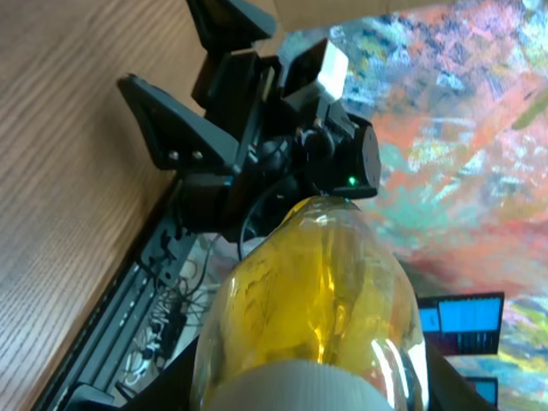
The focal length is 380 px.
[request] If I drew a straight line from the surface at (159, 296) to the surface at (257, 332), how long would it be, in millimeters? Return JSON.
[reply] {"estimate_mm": 433}
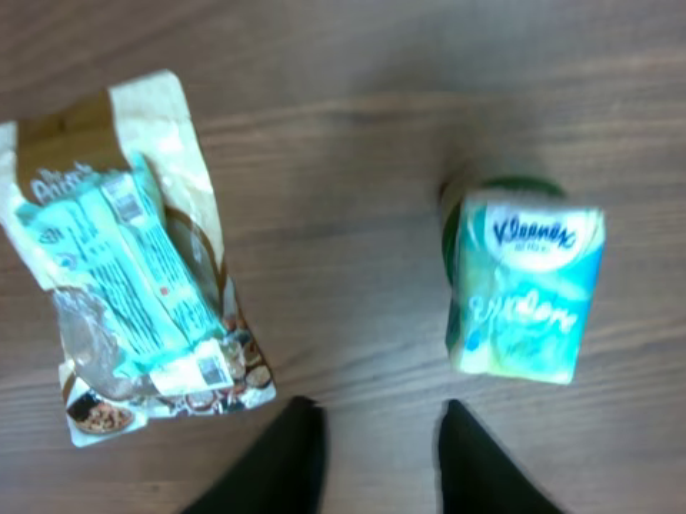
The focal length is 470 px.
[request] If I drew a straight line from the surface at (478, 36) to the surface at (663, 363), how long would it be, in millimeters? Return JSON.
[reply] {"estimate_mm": 241}
